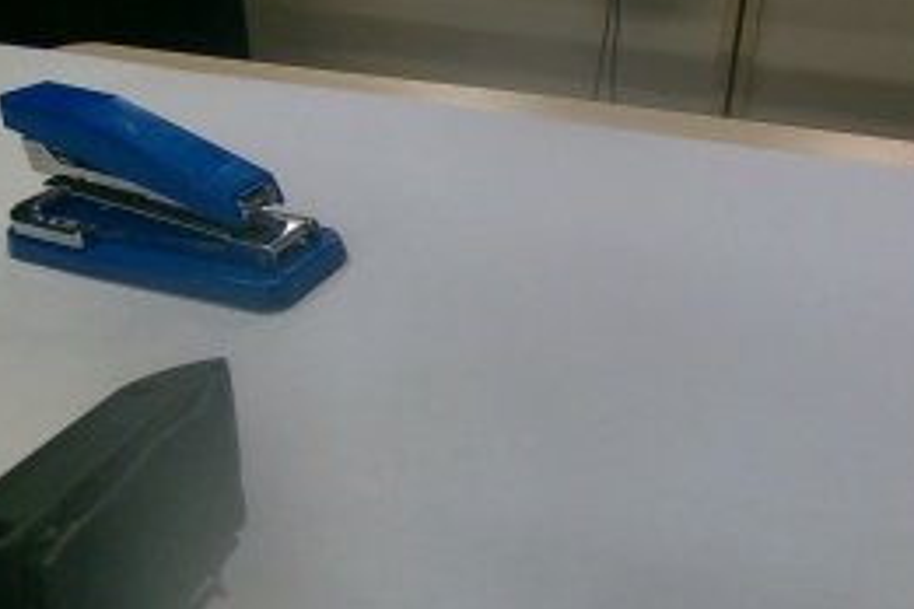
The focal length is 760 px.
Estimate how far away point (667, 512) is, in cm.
19.0
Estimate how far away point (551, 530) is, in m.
0.185
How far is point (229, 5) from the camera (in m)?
1.286
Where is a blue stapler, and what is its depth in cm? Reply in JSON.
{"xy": [155, 215], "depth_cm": 27.7}
